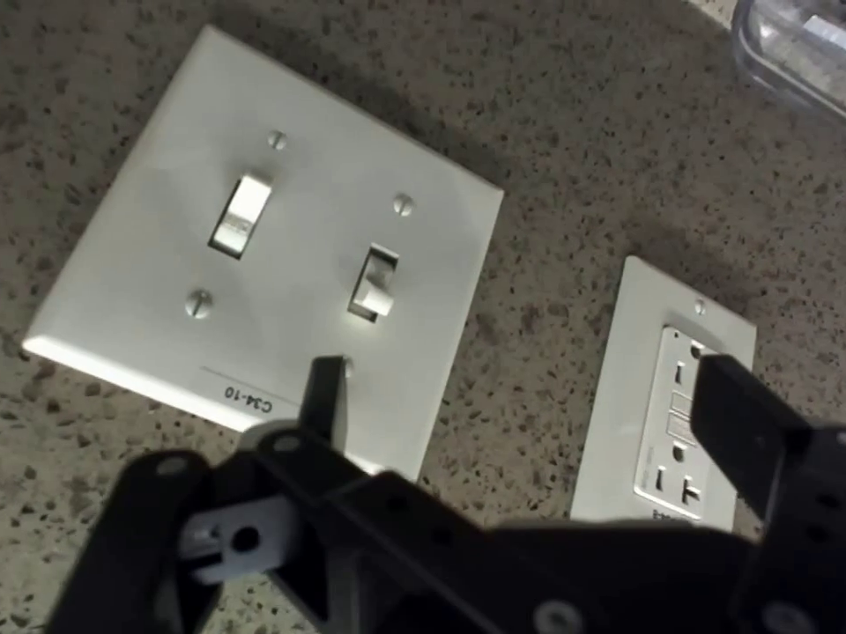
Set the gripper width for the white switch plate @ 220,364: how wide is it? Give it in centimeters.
Roughly 11.5 centimeters
